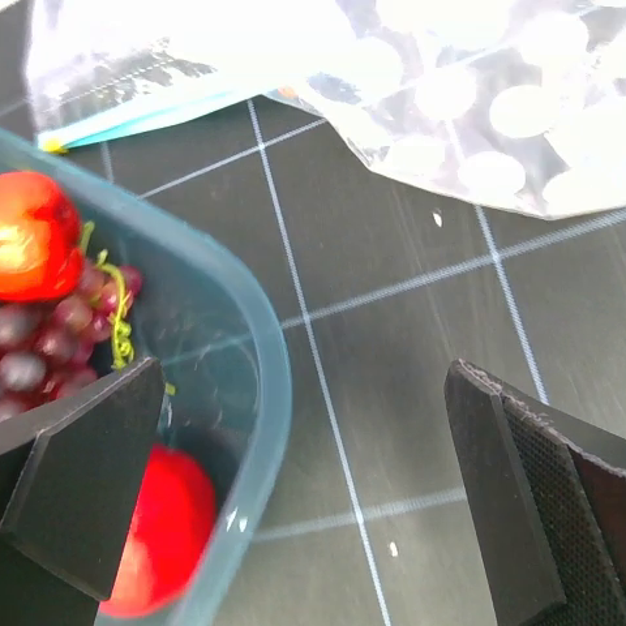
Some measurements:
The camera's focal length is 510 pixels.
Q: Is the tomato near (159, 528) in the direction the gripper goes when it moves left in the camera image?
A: Yes.
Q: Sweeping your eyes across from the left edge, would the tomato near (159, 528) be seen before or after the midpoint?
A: Before.
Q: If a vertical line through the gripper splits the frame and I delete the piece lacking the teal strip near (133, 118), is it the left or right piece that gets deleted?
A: Right.
